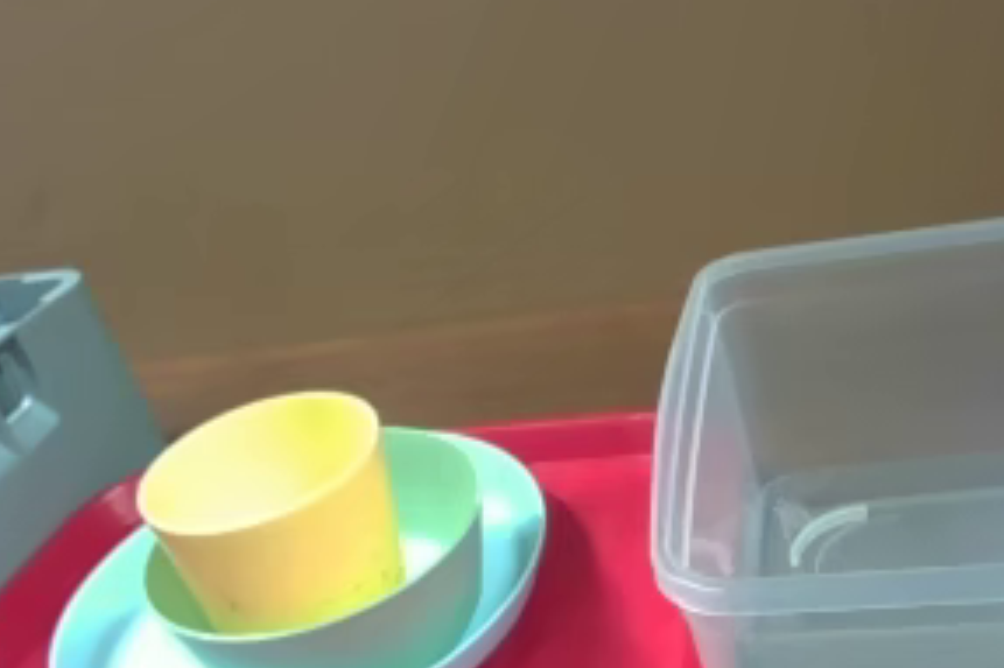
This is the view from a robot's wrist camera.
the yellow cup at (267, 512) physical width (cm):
6.5
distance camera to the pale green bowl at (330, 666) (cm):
34.6
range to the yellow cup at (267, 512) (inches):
13.6
